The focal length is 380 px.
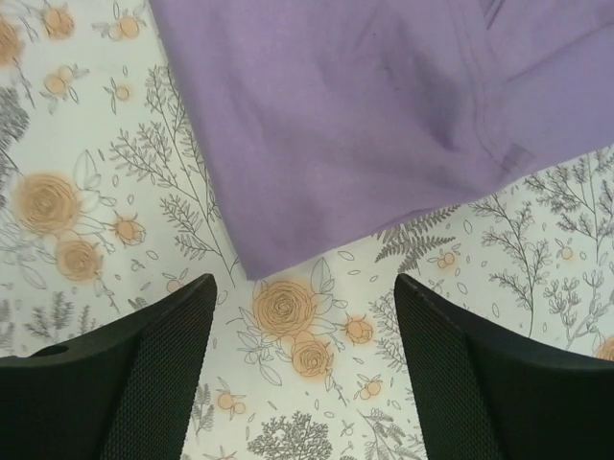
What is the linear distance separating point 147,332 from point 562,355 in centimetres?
9.0

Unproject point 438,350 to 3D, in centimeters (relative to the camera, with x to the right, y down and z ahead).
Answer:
(3.5, 3.1, 9.9)

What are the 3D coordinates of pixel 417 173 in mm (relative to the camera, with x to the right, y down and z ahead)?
(78, -43, 266)

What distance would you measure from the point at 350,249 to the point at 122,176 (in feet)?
0.53

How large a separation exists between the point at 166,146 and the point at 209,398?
176mm

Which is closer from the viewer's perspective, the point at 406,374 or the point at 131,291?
the point at 131,291

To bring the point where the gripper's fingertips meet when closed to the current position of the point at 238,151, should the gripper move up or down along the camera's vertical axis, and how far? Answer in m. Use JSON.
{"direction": "up", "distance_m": 0.074}

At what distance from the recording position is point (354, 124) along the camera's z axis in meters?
0.26

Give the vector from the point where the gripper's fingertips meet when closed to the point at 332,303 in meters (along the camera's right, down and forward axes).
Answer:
(0.019, 0.030, 0.118)

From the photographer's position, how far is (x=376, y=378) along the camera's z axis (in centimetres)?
27.4

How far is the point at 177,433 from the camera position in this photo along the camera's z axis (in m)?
0.11

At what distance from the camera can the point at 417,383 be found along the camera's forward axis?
11.9 cm

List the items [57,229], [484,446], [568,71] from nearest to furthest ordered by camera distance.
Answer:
[484,446] < [57,229] < [568,71]

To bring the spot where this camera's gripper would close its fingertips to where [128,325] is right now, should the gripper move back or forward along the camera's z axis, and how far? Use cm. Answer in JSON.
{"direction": "back", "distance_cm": 5.6}

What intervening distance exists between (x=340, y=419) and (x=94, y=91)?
0.924 ft

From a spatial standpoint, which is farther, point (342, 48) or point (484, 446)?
point (342, 48)

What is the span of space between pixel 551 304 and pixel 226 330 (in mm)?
242

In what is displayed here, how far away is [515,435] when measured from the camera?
0.211ft

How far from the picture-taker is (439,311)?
102 millimetres

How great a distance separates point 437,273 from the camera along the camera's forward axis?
0.27m

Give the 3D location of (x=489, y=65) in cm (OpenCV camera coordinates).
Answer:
(12.8, -11.8, 26.1)

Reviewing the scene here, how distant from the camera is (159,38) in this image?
24.6 centimetres

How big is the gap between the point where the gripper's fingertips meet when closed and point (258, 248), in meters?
0.12

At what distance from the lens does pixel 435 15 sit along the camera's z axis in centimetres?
25.3

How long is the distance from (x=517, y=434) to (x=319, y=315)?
20.6cm

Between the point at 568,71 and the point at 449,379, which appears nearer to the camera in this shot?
the point at 449,379

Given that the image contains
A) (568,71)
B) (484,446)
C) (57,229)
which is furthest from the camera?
(568,71)
